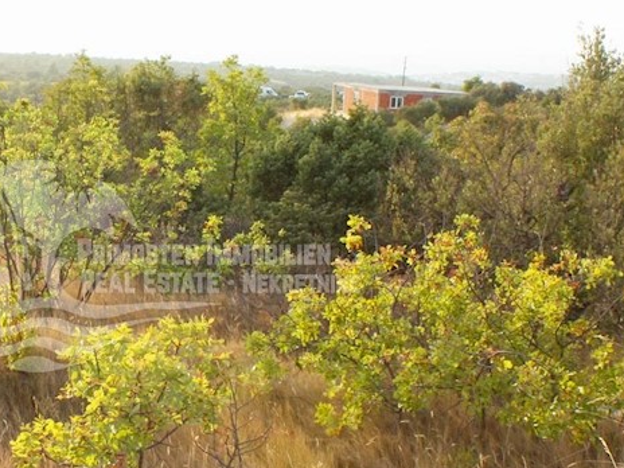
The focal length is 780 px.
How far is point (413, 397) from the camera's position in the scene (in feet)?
15.3

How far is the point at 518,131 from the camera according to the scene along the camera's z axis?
11.1 m

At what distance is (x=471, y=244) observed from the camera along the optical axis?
5.77m

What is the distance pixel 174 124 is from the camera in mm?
12871

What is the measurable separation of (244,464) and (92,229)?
9.05ft

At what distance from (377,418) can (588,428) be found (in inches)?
54.8

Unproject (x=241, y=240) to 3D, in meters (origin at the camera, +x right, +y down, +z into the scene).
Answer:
(-0.66, 0.06, 7.04)

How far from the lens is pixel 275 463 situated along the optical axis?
4606mm

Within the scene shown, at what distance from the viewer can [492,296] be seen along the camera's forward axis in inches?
206

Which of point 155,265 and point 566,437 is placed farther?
point 155,265

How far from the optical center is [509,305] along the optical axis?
526 centimetres

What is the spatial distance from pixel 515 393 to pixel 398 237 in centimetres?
402

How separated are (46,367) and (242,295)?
2940mm

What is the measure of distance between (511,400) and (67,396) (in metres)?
2.54

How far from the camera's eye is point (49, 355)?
5.71m

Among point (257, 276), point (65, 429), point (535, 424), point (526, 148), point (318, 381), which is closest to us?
point (65, 429)

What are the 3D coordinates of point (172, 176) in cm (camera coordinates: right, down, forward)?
(-117, -47, 642)

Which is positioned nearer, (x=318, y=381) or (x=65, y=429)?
(x=65, y=429)

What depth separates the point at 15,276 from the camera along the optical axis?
20.4ft

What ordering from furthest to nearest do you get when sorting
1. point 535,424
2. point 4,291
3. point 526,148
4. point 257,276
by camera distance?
point 526,148, point 257,276, point 4,291, point 535,424

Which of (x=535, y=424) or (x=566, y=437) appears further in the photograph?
(x=566, y=437)

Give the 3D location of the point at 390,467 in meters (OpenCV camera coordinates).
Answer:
(0.43, 1.37, 4.69)

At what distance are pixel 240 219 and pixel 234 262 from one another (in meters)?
1.85
